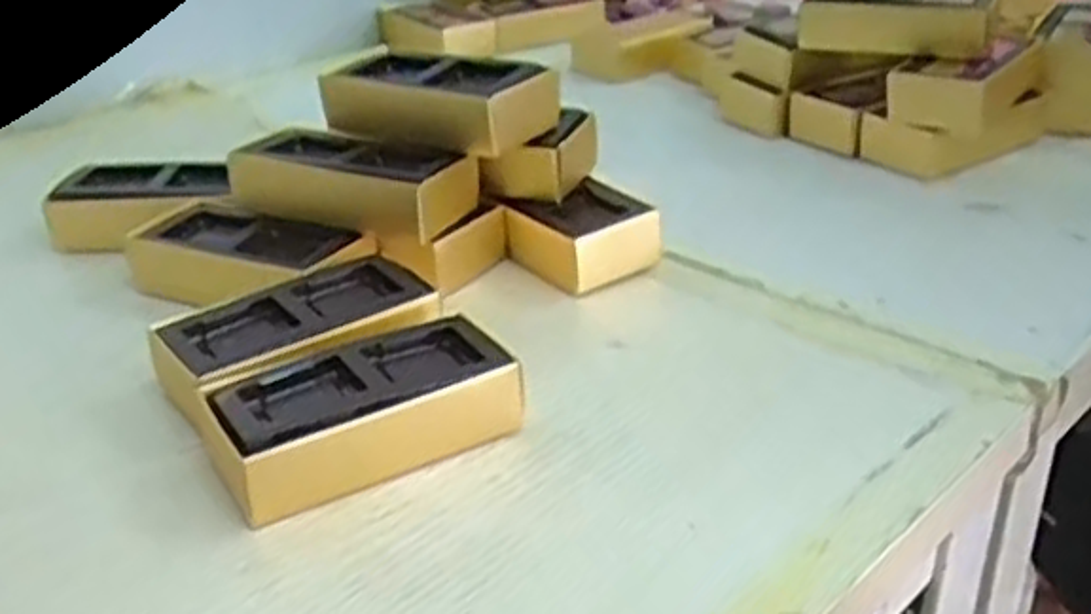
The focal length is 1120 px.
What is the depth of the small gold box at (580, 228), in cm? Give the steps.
Edges: (506, 235), (661, 235)
Physical size ≈ 8.0 cm
Apparent size = 661 - 506 = 155 px
Depth = focal length · physical size / apparent size = 1120 · 8.0 / 155 = 57.8 cm
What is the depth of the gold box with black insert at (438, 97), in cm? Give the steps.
Edges: (320, 95), (560, 111)
Physical size ≈ 12.3 cm
Apparent size = √((560 - 320)² + (111 - 95)²) = 241 px
Depth = focal length · physical size / apparent size = 1120 · 12.3 / 241 = 57.2 cm
